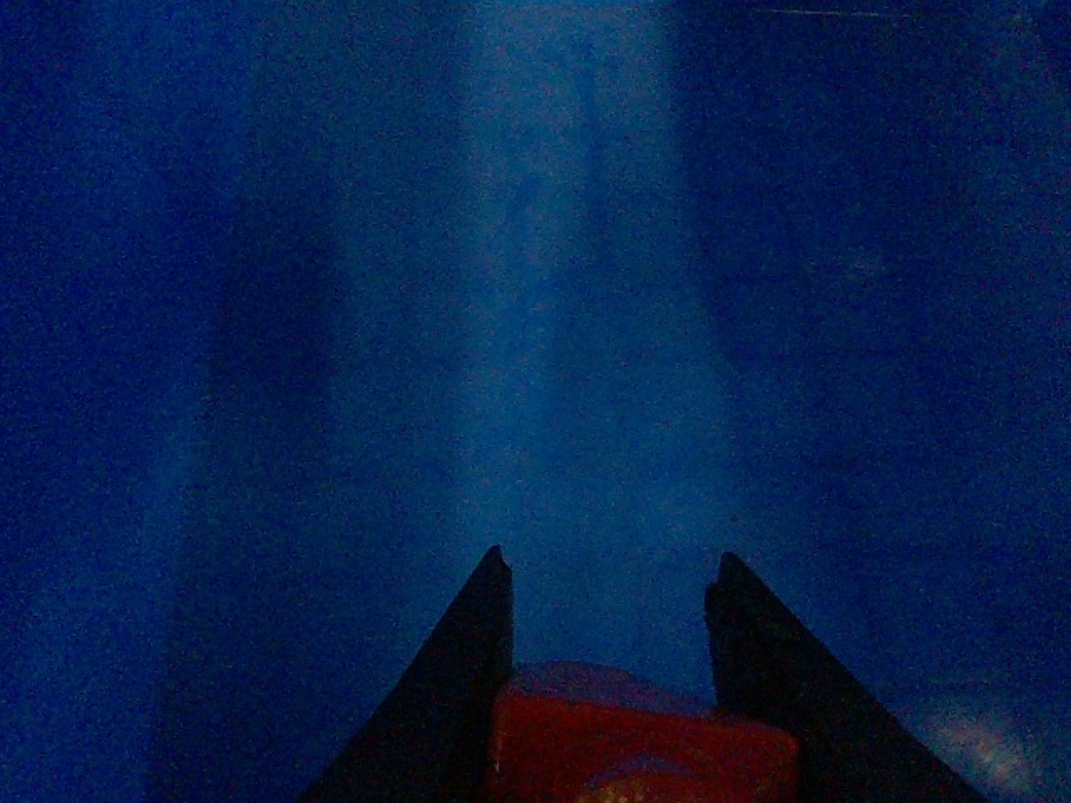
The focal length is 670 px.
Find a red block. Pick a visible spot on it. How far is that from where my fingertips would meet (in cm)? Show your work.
Where the fingertips would meet: pixel (607, 568), depth ≈ 10.1 cm
Red block: pixel (636, 755), depth ≈ 6.5 cm
Forward = object depth - fingertip depth = 6.5 - 10.1 = -3.6 cm
Right of the fingertips ≈ 0.0 cm
Down from the fingertips ≈ 1.0 cm
Total distance = √(forward² + right² + down²) = √((-3.6)² + 0.0² + 1.0²) = 3.7 cm
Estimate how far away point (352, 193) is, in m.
0.242
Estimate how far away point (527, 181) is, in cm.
24.9
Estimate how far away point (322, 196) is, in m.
0.240
